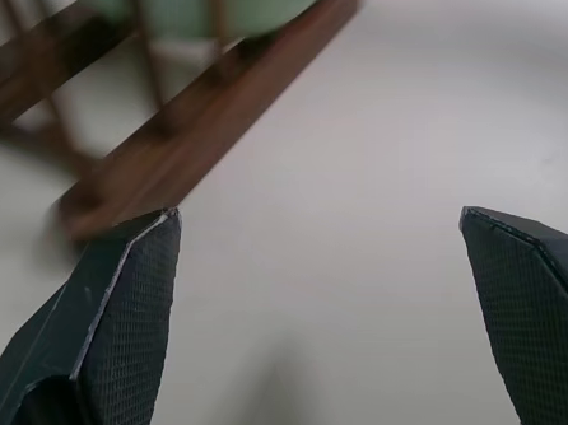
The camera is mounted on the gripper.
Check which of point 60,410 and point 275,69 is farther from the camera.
Point 275,69 is deeper.

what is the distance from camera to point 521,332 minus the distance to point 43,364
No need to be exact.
It's 22 millimetres deeper.

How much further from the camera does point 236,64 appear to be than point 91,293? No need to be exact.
Around 140 millimetres deeper.

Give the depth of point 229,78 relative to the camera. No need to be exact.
Maybe 201 millimetres.

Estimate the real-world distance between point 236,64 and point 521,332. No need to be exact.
Approximately 161 millimetres.

